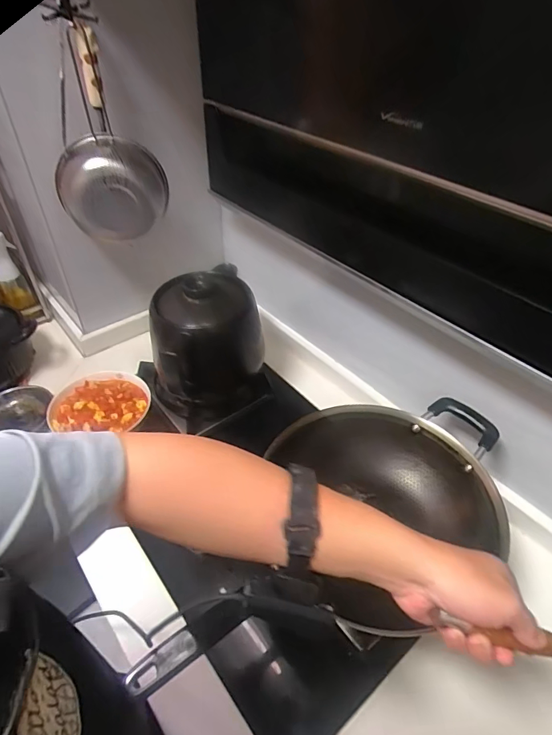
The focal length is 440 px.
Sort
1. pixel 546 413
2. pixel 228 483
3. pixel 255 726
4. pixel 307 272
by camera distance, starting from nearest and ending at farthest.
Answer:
pixel 228 483, pixel 255 726, pixel 546 413, pixel 307 272

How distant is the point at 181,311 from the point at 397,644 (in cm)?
57.6

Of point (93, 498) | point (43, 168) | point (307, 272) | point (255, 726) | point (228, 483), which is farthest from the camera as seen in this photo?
point (307, 272)

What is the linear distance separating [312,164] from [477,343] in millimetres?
355

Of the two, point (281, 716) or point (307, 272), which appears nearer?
point (281, 716)

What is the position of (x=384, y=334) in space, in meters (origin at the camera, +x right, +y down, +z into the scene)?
(0.208, -0.063, 0.839)

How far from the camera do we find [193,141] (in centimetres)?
79.5

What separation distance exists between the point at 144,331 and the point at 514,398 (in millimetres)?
776

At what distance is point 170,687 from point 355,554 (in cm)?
39.7

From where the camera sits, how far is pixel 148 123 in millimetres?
776

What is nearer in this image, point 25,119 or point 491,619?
point 491,619

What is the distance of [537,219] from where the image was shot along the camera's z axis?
46.1cm

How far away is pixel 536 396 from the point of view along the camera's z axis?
61.6cm

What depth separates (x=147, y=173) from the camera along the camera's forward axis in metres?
0.70

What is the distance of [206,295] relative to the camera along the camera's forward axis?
0.72 meters

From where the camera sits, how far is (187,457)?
0.33 meters

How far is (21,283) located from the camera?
1.01 metres

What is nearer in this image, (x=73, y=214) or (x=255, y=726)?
(x=255, y=726)

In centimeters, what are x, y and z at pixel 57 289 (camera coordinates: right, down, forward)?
(-51.6, -18.4, 103.3)

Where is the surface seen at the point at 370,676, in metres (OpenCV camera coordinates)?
(0.120, 0.392, 0.556)

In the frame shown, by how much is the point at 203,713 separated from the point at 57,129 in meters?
0.84

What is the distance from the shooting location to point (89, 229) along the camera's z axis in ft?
2.57

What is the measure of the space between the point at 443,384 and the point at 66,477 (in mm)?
653
